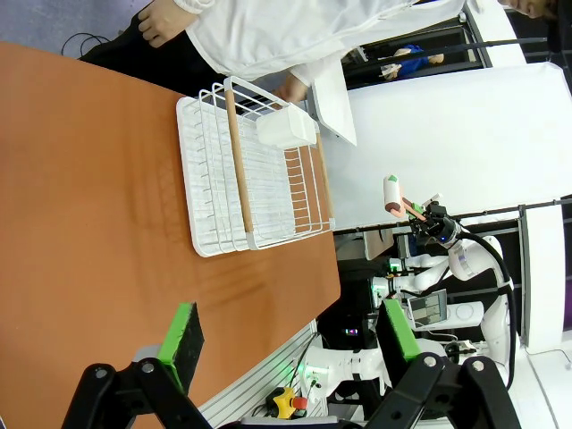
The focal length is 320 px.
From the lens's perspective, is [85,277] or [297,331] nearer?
[85,277]

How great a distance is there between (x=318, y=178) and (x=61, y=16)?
144.8 cm

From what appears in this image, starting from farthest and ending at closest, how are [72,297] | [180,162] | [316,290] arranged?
[316,290]
[180,162]
[72,297]

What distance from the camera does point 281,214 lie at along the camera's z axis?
0.882 meters

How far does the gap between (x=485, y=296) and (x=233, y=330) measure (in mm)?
3294

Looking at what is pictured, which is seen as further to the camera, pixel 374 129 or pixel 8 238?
pixel 374 129

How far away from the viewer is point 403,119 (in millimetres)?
2400

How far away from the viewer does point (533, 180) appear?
2.081 metres

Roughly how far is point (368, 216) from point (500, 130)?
1.328 meters

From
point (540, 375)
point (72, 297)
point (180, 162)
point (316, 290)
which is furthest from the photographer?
point (540, 375)

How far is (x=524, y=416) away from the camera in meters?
1.881

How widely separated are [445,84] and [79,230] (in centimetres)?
267.3

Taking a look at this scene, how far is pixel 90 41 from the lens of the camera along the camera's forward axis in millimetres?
1207

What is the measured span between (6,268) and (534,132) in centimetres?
301.2

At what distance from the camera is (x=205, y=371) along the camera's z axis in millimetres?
531

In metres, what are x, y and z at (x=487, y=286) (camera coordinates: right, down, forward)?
(2.148, 0.715, 2.940)

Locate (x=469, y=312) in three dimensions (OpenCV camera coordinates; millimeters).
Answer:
(1809, 916, 2747)

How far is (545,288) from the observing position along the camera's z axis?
2596 mm

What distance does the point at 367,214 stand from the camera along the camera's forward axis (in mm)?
2589

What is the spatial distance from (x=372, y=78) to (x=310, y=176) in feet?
6.535

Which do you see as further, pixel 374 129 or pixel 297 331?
pixel 374 129

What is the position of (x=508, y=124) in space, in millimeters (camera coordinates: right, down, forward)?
(1781, -758, 2091)

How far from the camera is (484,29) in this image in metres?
2.456
